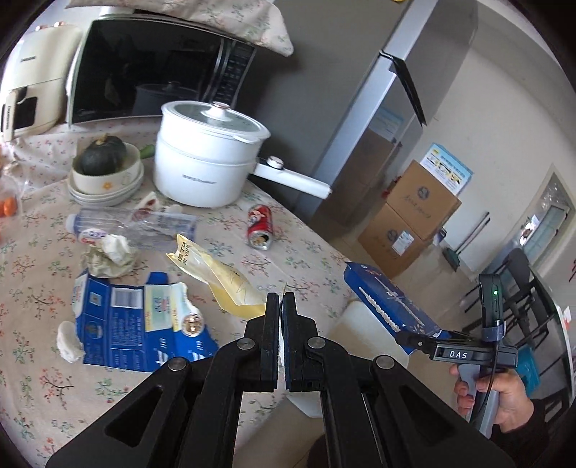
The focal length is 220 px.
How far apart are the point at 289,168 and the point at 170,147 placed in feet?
1.380

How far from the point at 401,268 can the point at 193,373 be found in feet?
4.400

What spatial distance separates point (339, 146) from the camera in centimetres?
56.4

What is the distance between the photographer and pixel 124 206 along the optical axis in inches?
13.44

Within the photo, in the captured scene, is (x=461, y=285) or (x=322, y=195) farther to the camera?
(x=461, y=285)

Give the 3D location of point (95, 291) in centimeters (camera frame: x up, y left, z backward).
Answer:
(-6.3, 24.4, -20.9)

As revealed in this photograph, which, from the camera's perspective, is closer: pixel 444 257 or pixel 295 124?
pixel 295 124

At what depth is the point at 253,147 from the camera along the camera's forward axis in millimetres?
387

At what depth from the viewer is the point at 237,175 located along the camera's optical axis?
1.372ft

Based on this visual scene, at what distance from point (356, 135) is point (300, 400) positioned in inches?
27.89

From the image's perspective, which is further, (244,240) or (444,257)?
(444,257)

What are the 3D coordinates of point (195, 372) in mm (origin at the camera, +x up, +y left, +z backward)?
(-46, 31, -65)

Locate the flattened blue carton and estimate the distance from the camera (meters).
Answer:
(137,324), 0.223 meters

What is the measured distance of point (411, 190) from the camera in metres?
1.015

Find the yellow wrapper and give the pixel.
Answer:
[220,277]

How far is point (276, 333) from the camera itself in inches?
3.34

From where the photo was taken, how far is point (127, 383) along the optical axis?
0.165 meters

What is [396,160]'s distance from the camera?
964 mm

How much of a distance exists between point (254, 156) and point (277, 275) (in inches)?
9.55
